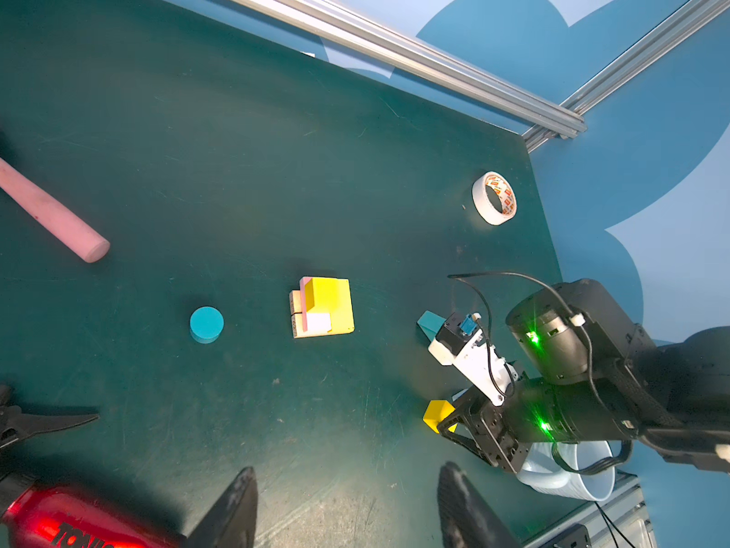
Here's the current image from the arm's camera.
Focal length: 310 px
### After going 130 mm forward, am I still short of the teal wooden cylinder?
yes

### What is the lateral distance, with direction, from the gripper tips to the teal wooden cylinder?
left 134 mm

